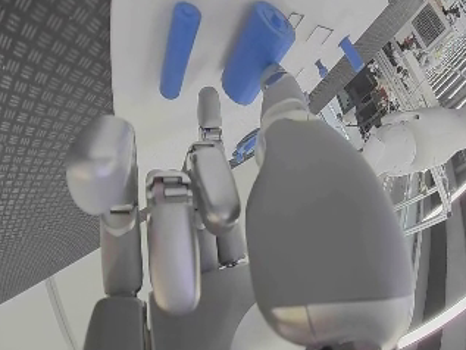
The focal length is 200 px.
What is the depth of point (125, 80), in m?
0.102
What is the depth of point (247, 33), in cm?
11.9
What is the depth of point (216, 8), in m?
0.105
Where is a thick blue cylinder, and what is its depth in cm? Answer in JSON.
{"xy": [184, 16], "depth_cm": 8.4}
